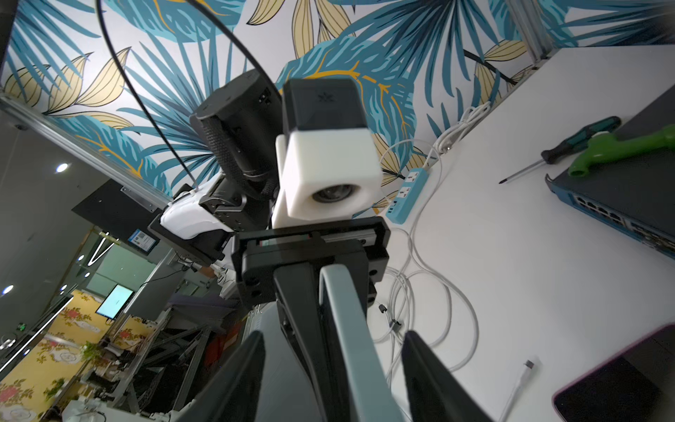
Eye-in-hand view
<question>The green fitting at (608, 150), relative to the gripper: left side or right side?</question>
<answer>right</answer>
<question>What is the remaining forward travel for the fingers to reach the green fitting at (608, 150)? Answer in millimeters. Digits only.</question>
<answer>255</answer>
